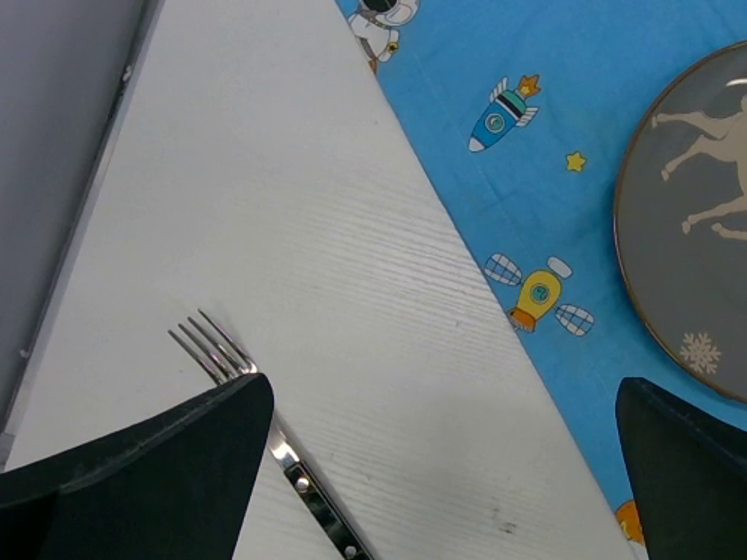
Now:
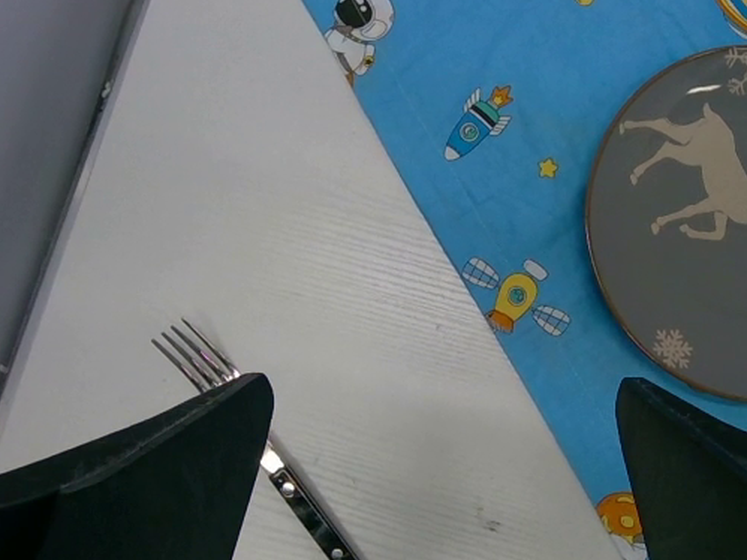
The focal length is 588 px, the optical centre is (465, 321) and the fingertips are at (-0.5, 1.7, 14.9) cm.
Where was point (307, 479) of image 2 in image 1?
[321, 475]
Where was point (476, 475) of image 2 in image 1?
[493, 475]
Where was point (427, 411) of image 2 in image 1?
[444, 409]
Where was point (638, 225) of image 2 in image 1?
[668, 223]
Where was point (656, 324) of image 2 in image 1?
[684, 326]
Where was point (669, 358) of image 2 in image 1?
[697, 363]
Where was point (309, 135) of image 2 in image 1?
[330, 124]
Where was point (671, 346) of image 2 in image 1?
[699, 350]
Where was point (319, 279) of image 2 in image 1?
[338, 272]
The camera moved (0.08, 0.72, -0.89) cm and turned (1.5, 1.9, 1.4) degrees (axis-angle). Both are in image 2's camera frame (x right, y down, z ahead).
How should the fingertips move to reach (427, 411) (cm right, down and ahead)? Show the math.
Match in image 1: (444, 409)
Lens distortion: small
Without the rotation = (444, 409) rotated by (-1.5, -1.9, -1.4) degrees = (427, 426)
Parallax in y = 426 − 411 = 15 px
Pixels from centre = 426 − 321 = 105 px
Depth = (focal length × move down − pixels from centre × move ahead) / parallax = (588 × 0.72 − 105 × (-0.89)) / 15 = (423.36 − (-93.45)) / 15 = 516.81 / 15 = 34.5 cm
Right of the camera = (x − centre x) × depth / focal length = (427 − 465) × 34.5 / 588 = -2.2 cm
Down from the camera = (y − centre y) × depth / focal length = (411 − 321) × 34.5 / 588 = 5.3 cm
From the fingertips = (right, down, depth) − fingertips = (-2.2, 5.3, 34.5) − (-0.5, 1.7, 14.9) = (-1.7, 3.6, 19.6) cm
Between the fingers? no
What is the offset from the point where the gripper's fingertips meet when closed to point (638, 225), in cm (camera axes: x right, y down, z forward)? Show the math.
Match in image 1: (668, 223)
Lens distortion: small
Without the rotation = (668, 223) rotated by (-1.5, -1.9, -1.4) degrees = (643, 235)
Parallax in y = 235 − 225 = 10 px
Pixels from centre = 235 − 321 = -86 px
Depth = (focal length × move down − pixels from centre × move ahead) / parallax = (588 × 0.72 − (-86) × (-0.89)) / 10 = (423.36 − 76.54) / 10 = 346.82 / 10 = 34.7 cm
Right of the camera = (x − centre x) × depth / focal length = (638 − 465) × 34.7 / 588 = 10.2 cm
Down from the camera = (y − centre y) × depth / focal length = (225 − 321) × 34.7 / 588 = -5.7 cm
From the fingertips = (right, down, depth) − fingertips = (10.2, -5.7, 34.7) − (-0.5, 1.7, 14.9) = (10.7, -7.4, 19.8) cm
Between the fingers? no
